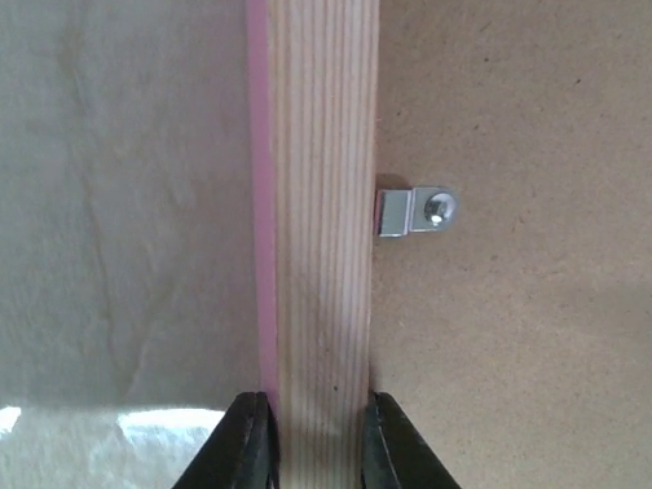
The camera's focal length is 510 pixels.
- Along the viewing direction, how far away is the spot at pixel (384, 52)? Answer in a sentence.
- From the lens, the spot at pixel (384, 52) is about 8.2cm away.
- Okay, the spot at pixel (556, 330) versus the spot at pixel (271, 13): which one's closer to the camera? Answer in a sentence.
- The nearer to the camera, of the spot at pixel (556, 330) and the spot at pixel (271, 13), is the spot at pixel (271, 13).
- How far off is the spot at pixel (176, 49) from whoever took this picture? Answer in a sentence.
- The range from the camera to the spot at pixel (176, 49) is 7.8cm.
- What's the z-distance of the spot at pixel (587, 21) from the camera? Answer in a sentence.
- The spot at pixel (587, 21) lies at roughly 8.9cm from the camera.
- Please report the distance between the lens and the spot at pixel (573, 5). Answer in a sentence.
- The estimated depth of the spot at pixel (573, 5) from the camera is 8.8cm.
- What's the distance to the spot at pixel (353, 488) from the camera position? Answer in a sentence.
- The spot at pixel (353, 488) is at a depth of 8.6cm.
- Kindly provide the distance between the spot at pixel (587, 21) and the spot at pixel (271, 13). Answer in a sentence.
- A straight line from the spot at pixel (587, 21) to the spot at pixel (271, 13) would be 5.9cm long.
